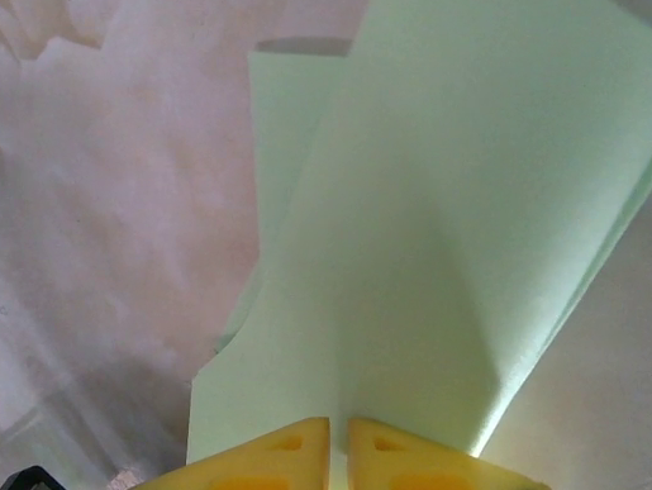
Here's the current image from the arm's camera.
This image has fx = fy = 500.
Question: Looking at this photo, what's the depth of point 545,184? Measure in inches. Format: JSON
Answer: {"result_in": 2.4}

Question: Find the depth of point 200,56. Measure in inches. Format: JSON
Answer: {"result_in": 3.5}

Question: which one is more distant point 214,8 or point 205,255
Format: JSON
Answer: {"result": "point 205,255"}

